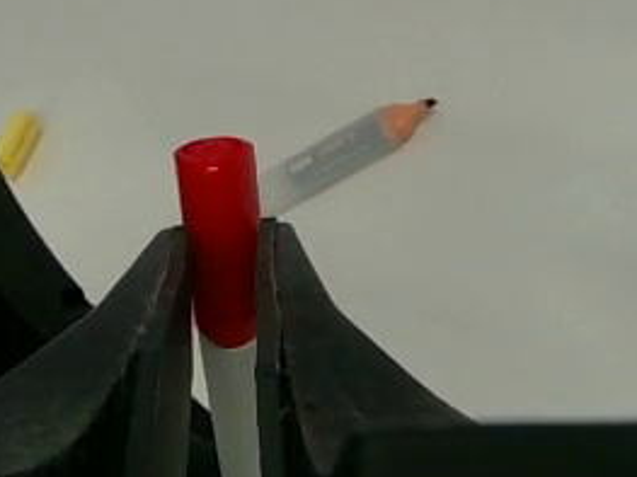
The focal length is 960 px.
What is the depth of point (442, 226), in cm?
44.7
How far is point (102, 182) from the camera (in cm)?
56.2
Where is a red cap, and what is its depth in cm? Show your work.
Location: (216, 170)
Edge pixels: (212, 138), (238, 347)
Apparent span = √((238 - 212)² + (347 - 138)²) = 211 px
Real span ≈ 3.2 cm
Distance = focal length × real span / apparent span = 960 × 3.2 / 211 = 14.6 cm
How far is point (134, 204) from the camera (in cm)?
54.1
